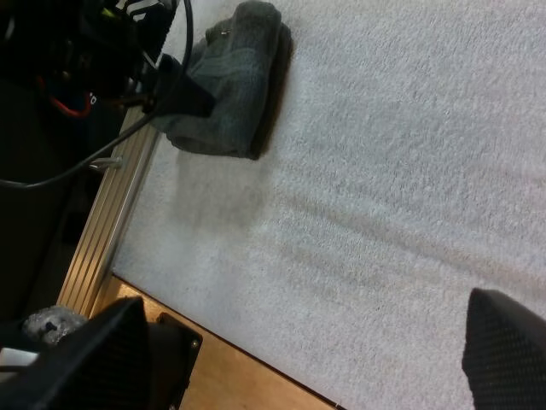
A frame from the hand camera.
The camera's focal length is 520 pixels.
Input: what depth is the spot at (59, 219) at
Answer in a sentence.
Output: The z-distance from the camera to the spot at (59, 219) is 1.431m.
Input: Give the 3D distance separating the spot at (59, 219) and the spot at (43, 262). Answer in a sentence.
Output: The distance from the spot at (59, 219) to the spot at (43, 262) is 0.124m.
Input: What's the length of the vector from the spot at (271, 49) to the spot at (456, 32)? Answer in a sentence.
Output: Measured in 3D, the distance from the spot at (271, 49) to the spot at (456, 32) is 0.200m.
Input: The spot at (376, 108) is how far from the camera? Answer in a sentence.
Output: Measured from the camera, the spot at (376, 108) is 0.458m away.
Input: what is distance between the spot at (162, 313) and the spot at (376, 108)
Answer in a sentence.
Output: The spot at (162, 313) and the spot at (376, 108) are 0.338m apart.
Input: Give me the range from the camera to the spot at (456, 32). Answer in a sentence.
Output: The distance between the lens and the spot at (456, 32) is 0.418m.
